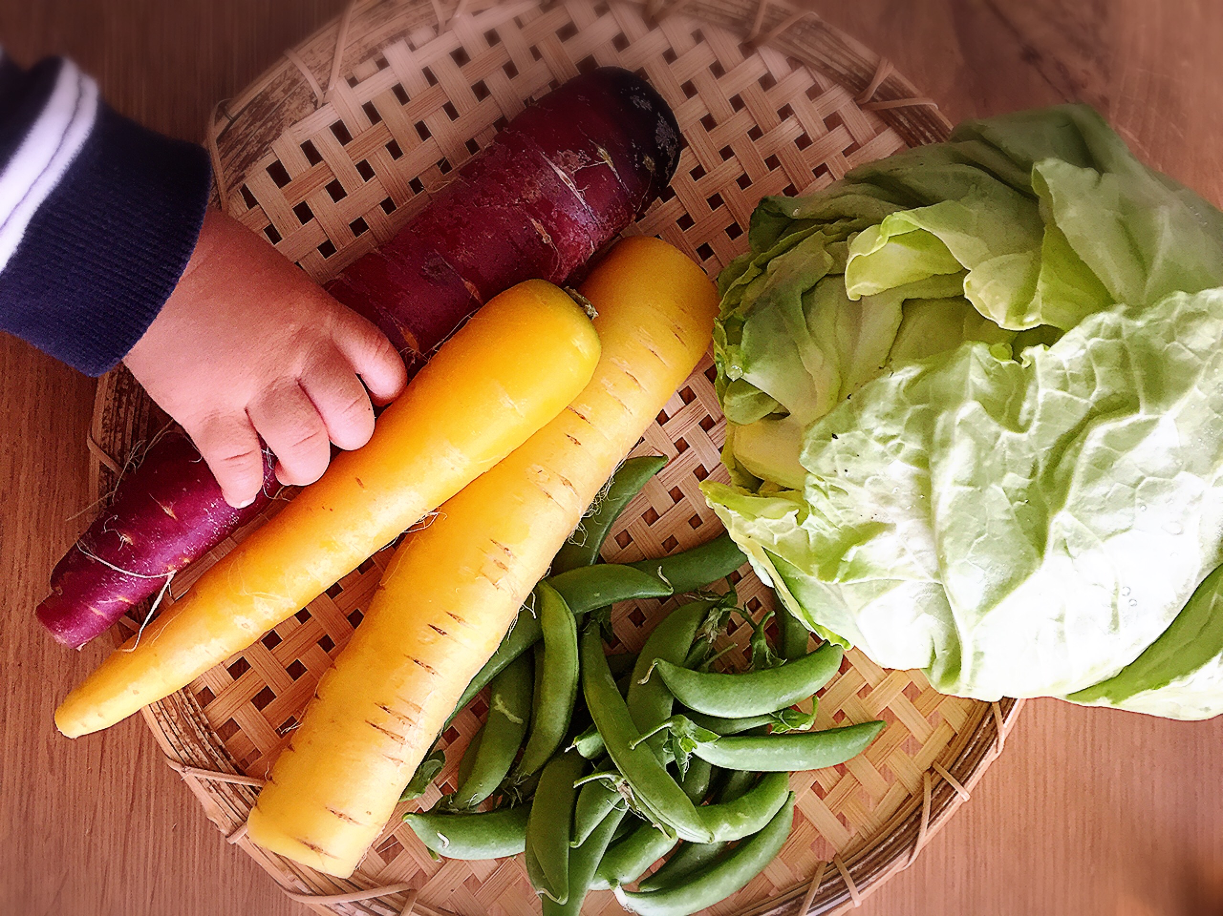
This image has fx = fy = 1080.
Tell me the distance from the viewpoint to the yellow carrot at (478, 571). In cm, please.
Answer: 27.8 centimetres
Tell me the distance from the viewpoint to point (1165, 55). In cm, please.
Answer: 33.1 centimetres
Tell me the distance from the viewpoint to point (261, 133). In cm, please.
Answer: 29.2 centimetres
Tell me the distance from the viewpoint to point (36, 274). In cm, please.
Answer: 22.5 centimetres
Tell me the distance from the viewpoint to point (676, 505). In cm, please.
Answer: 31.2 centimetres
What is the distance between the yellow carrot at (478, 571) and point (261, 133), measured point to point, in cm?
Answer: 13.3 centimetres
